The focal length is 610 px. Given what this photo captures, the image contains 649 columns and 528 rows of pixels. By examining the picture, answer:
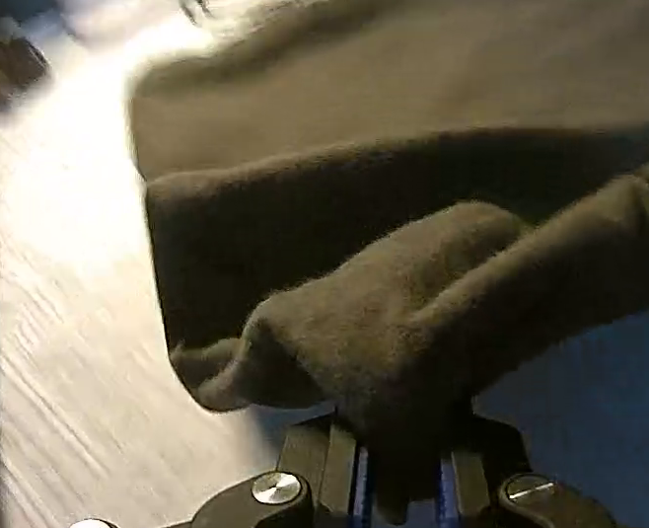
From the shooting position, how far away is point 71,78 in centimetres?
39.4

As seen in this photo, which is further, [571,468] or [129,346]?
[129,346]

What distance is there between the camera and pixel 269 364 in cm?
12.2

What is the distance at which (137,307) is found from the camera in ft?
0.81

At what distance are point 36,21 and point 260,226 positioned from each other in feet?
1.50

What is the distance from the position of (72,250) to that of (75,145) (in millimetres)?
88

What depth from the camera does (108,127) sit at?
33.9 cm

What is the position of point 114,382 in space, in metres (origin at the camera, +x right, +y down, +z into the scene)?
(-0.083, 0.047, 0.225)

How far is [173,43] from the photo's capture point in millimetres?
394

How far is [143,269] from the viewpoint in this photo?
0.856 feet

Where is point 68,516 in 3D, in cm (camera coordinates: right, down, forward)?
(-9.3, 9.0, 19.0)

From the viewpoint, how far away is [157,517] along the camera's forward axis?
0.19 meters

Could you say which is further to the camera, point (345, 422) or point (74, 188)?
point (74, 188)

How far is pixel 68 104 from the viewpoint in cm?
36.9

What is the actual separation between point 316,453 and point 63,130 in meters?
0.32

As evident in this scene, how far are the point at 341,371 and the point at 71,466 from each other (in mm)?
153

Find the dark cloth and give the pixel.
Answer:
[507,119]

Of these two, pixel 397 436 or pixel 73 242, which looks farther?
pixel 73 242
